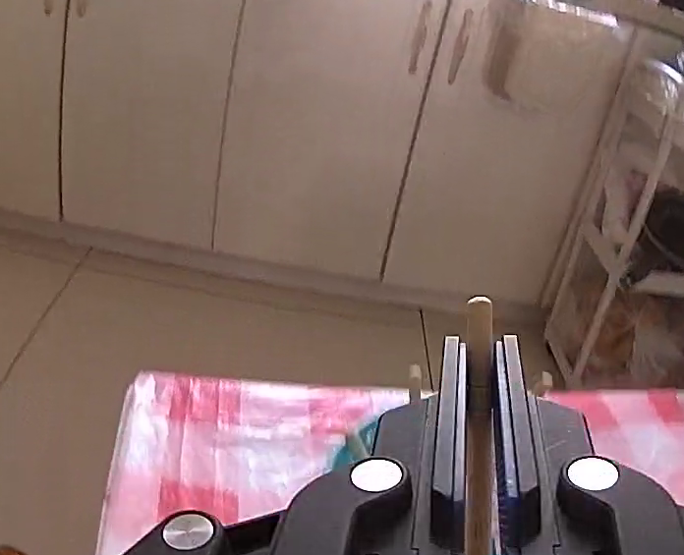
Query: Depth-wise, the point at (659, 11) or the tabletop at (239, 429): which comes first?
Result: That's the tabletop at (239, 429).
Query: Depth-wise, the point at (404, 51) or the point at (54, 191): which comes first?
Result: That's the point at (404, 51).
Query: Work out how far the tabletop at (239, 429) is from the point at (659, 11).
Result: That's roughly 106 centimeters.
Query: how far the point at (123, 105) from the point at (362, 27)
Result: I get 50 centimeters.
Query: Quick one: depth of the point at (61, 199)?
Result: Depth: 125 centimeters.
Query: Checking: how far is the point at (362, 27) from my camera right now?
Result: It's 102 centimeters away.
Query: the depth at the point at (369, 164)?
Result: Looks like 117 centimeters.
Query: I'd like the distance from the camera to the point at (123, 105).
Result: Somewhere near 113 centimeters.
